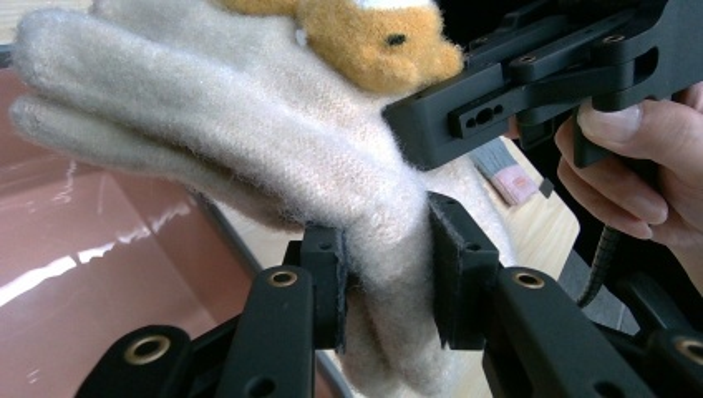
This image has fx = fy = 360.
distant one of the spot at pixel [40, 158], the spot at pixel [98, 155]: spot at pixel [40, 158]
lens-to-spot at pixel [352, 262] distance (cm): 8.5
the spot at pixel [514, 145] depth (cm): 59.6
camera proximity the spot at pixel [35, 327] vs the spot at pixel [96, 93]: spot at pixel [96, 93]
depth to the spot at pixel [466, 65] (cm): 12.5
